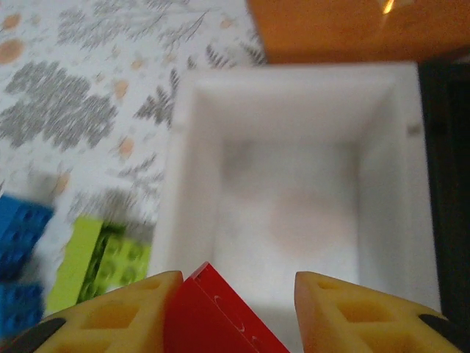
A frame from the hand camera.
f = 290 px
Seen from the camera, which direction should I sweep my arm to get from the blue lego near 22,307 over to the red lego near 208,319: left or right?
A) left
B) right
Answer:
B) right
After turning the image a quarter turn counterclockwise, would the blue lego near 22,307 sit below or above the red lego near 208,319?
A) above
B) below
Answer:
B) below
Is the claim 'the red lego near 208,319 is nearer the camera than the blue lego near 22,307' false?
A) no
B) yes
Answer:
A) no
